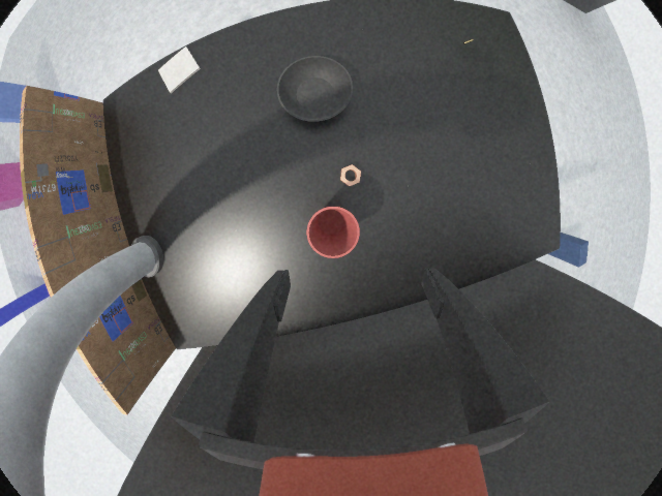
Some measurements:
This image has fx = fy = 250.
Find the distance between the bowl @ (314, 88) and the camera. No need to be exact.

about 0.37 meters

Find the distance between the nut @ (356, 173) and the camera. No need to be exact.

about 0.40 meters

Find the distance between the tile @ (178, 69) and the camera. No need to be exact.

about 0.34 meters

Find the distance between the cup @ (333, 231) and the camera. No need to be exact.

about 0.44 meters

